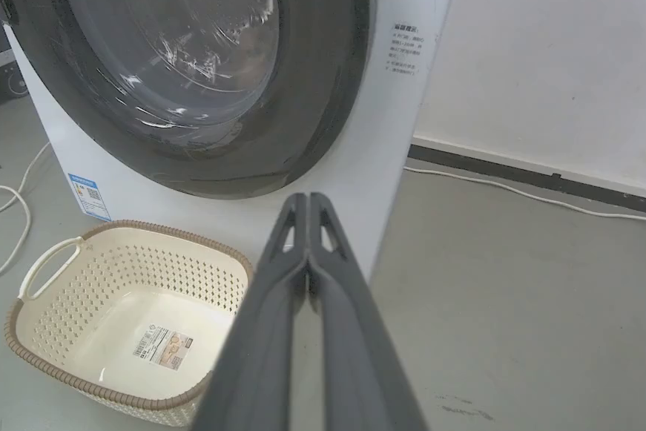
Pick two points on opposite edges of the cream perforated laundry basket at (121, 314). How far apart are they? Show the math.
Actual size: about 25.8 cm
Edges: (88, 396), (158, 225)
Apparent size = sqrt((158 - 88)^2 + (396 - 225)^2) = 185 px
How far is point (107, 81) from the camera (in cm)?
51.4
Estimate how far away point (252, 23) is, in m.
0.430
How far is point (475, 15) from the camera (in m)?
0.778
